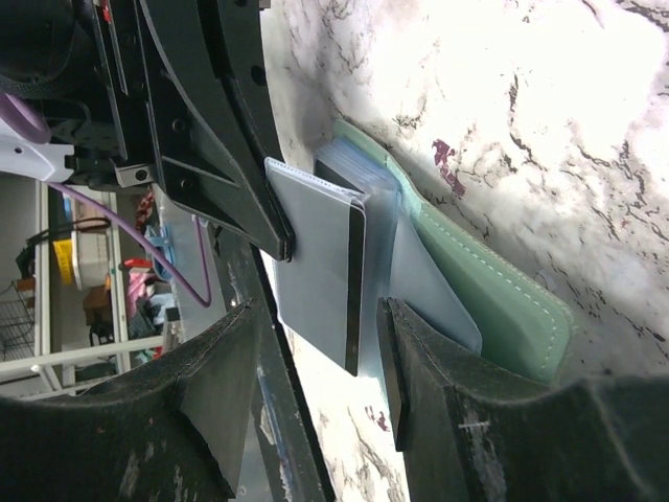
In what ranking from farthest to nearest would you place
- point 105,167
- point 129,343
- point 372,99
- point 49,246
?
point 49,246, point 129,343, point 105,167, point 372,99

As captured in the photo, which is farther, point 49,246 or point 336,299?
point 49,246

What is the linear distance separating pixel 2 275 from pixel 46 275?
0.279m

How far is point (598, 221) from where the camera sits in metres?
0.106

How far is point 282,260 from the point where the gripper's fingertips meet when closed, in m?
0.049

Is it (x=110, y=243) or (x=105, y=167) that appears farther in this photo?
(x=110, y=243)

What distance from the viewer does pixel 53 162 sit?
372 mm

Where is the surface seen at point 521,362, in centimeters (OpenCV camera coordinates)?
(4.8, 2.9, 10.8)

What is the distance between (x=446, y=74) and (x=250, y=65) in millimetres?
87

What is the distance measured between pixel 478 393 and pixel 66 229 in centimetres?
259.2

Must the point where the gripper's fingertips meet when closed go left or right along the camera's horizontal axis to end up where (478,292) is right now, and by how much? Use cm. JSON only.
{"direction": "right", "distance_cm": 4.6}

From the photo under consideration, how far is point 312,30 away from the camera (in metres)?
0.235

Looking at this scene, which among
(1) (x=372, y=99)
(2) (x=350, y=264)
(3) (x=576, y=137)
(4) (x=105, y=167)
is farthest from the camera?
(4) (x=105, y=167)

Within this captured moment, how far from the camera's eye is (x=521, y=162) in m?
0.124

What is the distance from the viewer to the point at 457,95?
14.4 cm

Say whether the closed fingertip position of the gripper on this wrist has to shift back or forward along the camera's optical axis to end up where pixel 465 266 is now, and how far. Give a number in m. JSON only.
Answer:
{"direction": "back", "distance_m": 0.029}

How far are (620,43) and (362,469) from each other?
0.225 m

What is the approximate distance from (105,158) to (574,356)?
422 millimetres

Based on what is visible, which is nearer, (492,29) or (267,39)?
(492,29)

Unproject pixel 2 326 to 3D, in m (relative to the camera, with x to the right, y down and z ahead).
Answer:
(-1.661, 0.360, 2.004)

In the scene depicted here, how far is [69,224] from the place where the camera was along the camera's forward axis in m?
2.209

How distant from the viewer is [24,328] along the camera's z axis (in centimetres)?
202.8

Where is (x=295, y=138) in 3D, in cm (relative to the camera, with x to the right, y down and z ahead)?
(-2.8, -7.6, 26.9)

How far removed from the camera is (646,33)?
0.305ft

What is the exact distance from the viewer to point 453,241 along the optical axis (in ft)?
0.402

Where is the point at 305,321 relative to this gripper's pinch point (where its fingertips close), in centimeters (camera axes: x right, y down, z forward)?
(-1.0, 1.3, 4.9)

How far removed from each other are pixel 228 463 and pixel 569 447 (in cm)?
9.0
